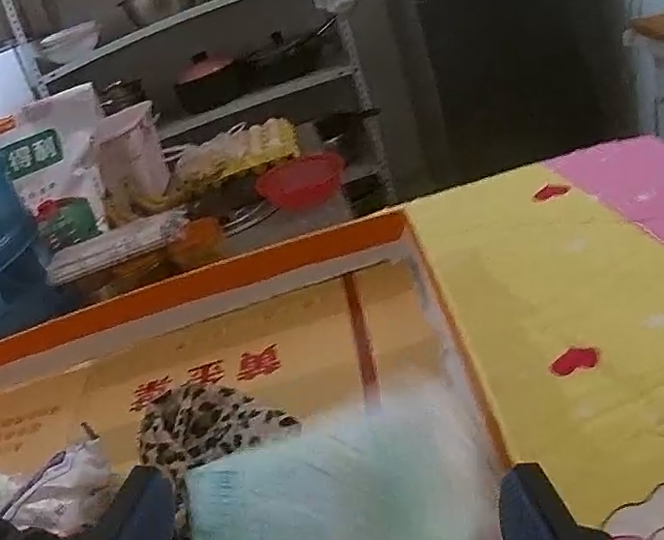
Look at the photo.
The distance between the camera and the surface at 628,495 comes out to 0.15 m.
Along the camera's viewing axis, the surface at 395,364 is 0.23 m out.
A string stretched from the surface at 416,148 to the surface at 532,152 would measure 0.55 m.
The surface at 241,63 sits 1.91 m from the camera.
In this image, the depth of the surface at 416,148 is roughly 2.29 m.
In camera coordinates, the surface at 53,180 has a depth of 1.21 m.
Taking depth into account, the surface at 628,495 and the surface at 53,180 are 1.30 m apart.
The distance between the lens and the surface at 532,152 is 1.86 m.
